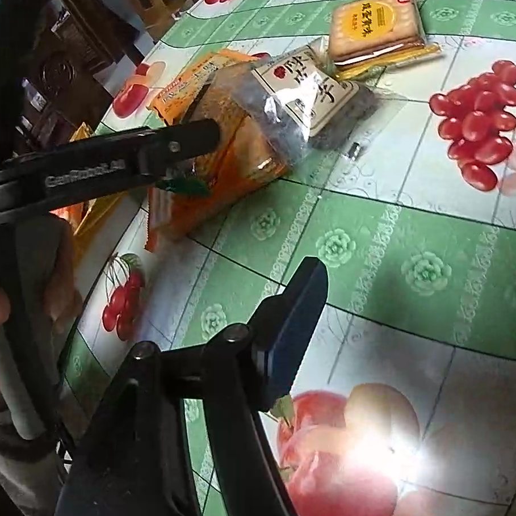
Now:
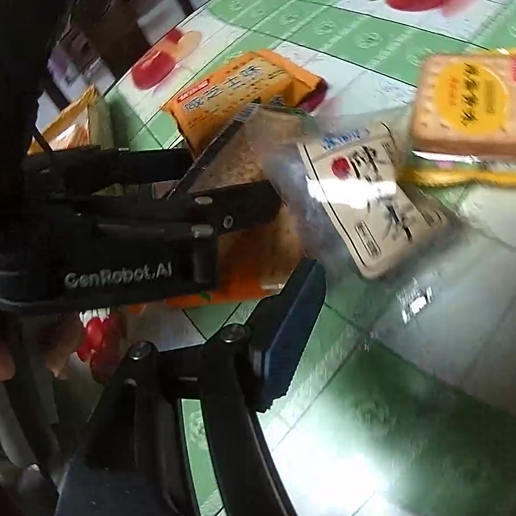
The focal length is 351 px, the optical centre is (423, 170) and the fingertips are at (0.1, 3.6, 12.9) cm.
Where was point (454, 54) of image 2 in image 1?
[354, 1]
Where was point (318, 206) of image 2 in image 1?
[270, 101]
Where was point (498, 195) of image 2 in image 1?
[400, 74]
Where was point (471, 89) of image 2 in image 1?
[367, 16]
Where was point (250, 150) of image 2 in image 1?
[218, 89]
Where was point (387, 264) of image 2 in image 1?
[322, 121]
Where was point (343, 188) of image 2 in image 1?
[284, 83]
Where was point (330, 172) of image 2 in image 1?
[273, 76]
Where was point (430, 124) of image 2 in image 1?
[341, 44]
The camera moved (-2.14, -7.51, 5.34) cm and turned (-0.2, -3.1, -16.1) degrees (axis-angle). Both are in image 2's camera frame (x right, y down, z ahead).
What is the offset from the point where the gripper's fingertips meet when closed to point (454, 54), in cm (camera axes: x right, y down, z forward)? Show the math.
Match in image 1: (354, 1)
Lens distortion: too large to triangulate
Depth ≈ 20.3 cm
Right of the camera ≈ 1.9 cm
Down from the camera ≈ -7.0 cm
From the fingertips = (right, down, depth) − fingertips = (1.9, -7.0, 20.3) − (0.1, 3.6, 12.9) = (1.8, -10.6, 7.4) cm
Between the fingers? no
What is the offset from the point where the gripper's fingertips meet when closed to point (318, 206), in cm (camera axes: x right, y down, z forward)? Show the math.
Match in image 1: (270, 101)
Lens distortion: too large to triangulate
Depth ≈ 13.1 cm
Right of the camera ≈ -4.1 cm
Down from the camera ≈ 1.4 cm
From the fingertips = (right, down, depth) − fingertips = (-4.1, 1.4, 13.1) − (0.1, 3.6, 12.9) = (-4.2, -2.2, 0.2) cm
Between the fingers? no
